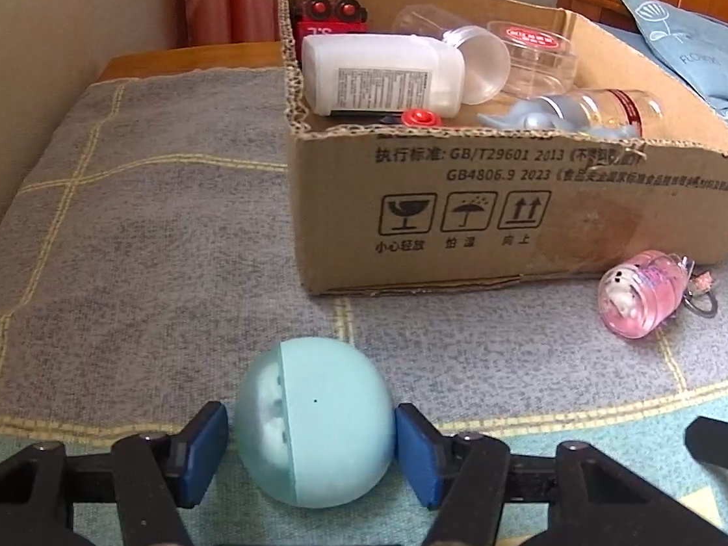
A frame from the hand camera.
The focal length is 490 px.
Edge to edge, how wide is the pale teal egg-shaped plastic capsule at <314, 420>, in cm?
4.8
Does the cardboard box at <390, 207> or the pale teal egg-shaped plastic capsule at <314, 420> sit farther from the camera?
cardboard box
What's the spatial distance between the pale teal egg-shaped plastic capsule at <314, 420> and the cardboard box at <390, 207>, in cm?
7.9
